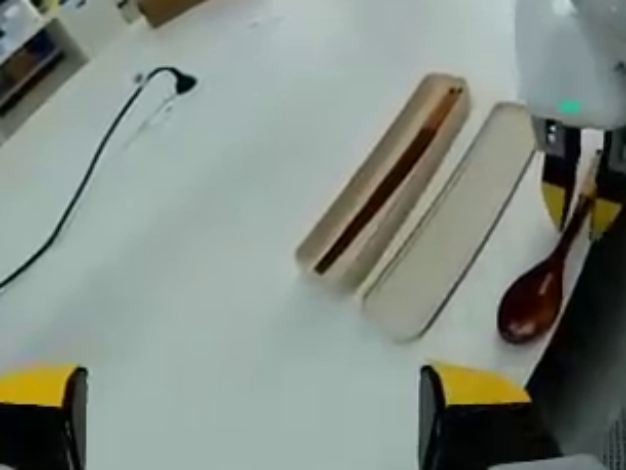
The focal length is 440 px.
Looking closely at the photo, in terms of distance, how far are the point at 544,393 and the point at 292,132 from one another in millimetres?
370

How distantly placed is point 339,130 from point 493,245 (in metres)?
0.215

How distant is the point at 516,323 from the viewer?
0.848 ft

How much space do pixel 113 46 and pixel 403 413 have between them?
3.675ft

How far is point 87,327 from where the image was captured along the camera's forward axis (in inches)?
16.45

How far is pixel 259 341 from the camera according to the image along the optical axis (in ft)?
1.122

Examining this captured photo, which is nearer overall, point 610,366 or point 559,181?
point 610,366

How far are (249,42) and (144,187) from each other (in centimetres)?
31.6

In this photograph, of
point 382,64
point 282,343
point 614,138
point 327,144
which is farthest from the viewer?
point 382,64

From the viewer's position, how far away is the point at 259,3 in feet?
2.508

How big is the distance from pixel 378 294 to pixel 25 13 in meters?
3.234

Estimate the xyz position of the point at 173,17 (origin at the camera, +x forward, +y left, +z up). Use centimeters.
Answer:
(91.1, 33.3, 51.8)

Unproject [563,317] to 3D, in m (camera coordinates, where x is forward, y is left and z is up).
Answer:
(0.260, -0.172, -0.062)

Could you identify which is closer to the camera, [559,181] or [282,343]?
[559,181]

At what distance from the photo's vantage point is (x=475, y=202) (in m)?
0.339

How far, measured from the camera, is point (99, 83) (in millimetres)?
854

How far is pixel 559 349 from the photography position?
25.0 centimetres

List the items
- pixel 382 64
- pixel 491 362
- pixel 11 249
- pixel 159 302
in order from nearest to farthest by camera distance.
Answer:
1. pixel 491 362
2. pixel 159 302
3. pixel 382 64
4. pixel 11 249

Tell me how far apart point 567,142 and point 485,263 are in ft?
0.350

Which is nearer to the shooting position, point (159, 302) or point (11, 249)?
point (159, 302)

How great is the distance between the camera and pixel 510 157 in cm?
34.8

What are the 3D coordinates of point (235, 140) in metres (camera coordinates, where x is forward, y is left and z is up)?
(0.514, 0.095, 0.114)

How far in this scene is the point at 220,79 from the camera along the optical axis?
625 mm
